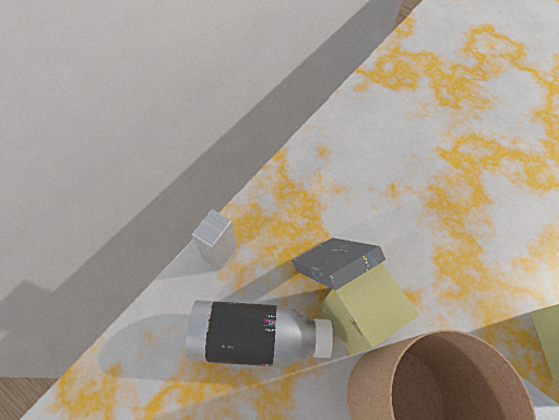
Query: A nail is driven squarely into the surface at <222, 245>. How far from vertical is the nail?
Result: roughly 90°
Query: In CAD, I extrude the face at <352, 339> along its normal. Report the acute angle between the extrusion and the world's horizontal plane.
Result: roughly 0°
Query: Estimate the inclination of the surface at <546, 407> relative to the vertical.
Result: roughly 90°
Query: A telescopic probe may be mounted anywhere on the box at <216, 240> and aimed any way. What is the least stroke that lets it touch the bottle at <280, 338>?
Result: roughly 3.4 cm
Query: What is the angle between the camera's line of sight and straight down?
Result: roughly 27°
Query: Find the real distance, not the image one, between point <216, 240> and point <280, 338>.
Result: roughly 9.1 cm
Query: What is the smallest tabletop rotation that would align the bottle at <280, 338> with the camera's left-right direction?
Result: roughly 3°
